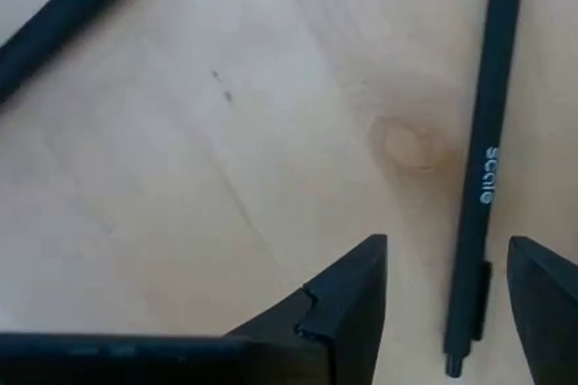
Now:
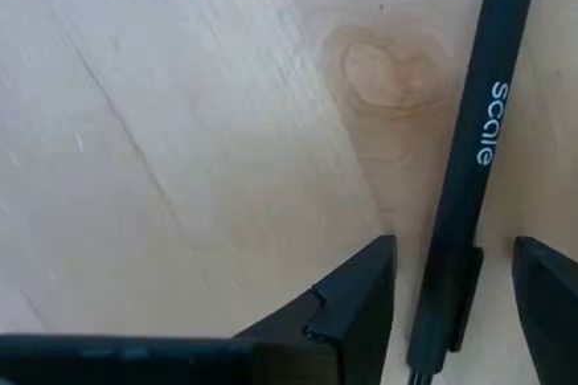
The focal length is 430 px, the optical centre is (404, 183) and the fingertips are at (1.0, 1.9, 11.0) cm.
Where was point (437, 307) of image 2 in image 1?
[462, 307]
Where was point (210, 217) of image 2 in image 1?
[299, 251]
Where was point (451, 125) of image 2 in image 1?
[461, 177]
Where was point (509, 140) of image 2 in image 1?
[503, 188]
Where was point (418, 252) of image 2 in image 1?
[445, 271]
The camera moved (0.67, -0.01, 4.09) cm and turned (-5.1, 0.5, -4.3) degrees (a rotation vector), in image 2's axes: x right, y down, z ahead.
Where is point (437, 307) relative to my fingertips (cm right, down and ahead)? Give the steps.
In image 1: (462, 307)
Lens distortion: small
Corrected for the turn = (462, 307) rotated by (5.1, -0.5, 4.3) degrees = (449, 270)
Shift in y = 270 − 307 = -37 px
Pixels from centre = 270 − 183 = 87 px
Depth = (focal length × move down − pixels from centre × move ahead) / shift = (430 × (-0.01) − 87 × 4.09) / (-37) = (-4.3 − 355.83) / (-37) = -360.13 / (-37) = 9.7 cm
Right of the camera = (x − centre x) × depth / focal length = (437 − 404) × 9.7 / 430 = 0.7 cm
Down from the camera = (y − centre y) × depth / focal length = (307 − 183) × 9.7 / 430 = 2.8 cm
Offset = (right, down, depth) − fingertips = (0.7, 2.8, 9.7) − (1.0, 1.9, 11.0) = (-0.3, 0.9, -1.3) cm
Between the fingers? yes
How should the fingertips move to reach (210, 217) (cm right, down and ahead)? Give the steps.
In image 1: (299, 251)
Lens distortion: small
Corrected for the turn = (299, 251) rotated by (5.1, -0.5, 4.3) degrees = (293, 204)
Shift in x = 293 − 210 = 83 px
Pixels from centre = 293 − 404 = -111 px
Depth = (focal length × move right − pixels from centre × move ahead) / shift = (430 × 0.67 − (-111) × 4.09) / 83 = (288.1 − (-453.99)) / 83 = 742.09 / 83 = 8.9 cm
Right of the camera = (x − centre x) × depth / focal length = (210 − 404) × 8.9 / 430 = -4.0 cm
Down from the camera = (y − centre y) × depth / focal length = (217 − 183) × 8.9 / 430 = 0.7 cm
Offset = (right, down, depth) − fingertips = (-4.0, 0.7, 8.9) − (1.0, 1.9, 11.0) = (-5.0, -1.2, -2.1) cm
Between the fingers? no
